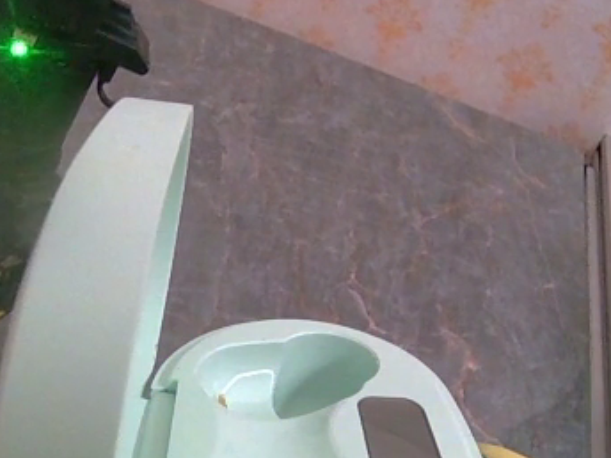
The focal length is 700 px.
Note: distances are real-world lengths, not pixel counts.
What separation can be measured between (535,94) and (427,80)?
0.364 ft

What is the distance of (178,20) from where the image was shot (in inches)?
26.49

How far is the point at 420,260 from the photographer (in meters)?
0.495

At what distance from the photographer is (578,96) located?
0.705m

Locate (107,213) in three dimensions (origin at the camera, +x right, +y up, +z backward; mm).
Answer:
(-18, 1, -63)

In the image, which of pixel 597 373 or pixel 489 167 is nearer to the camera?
pixel 597 373

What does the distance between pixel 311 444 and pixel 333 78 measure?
1.987 ft

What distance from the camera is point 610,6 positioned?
2.132 feet

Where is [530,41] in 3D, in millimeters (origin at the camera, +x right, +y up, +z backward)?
(220, 183, -688)

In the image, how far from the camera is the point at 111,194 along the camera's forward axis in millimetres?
65

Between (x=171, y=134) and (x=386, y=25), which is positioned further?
(x=386, y=25)

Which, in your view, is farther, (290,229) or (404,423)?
(290,229)

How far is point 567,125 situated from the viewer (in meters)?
0.725

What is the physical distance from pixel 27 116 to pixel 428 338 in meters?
0.284

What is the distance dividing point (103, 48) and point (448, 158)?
419 millimetres

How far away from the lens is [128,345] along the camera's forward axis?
5.7 centimetres

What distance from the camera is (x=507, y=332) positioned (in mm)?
463

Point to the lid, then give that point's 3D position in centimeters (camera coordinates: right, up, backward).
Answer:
[86,370], at (-1.7, -1.1, -5.5)
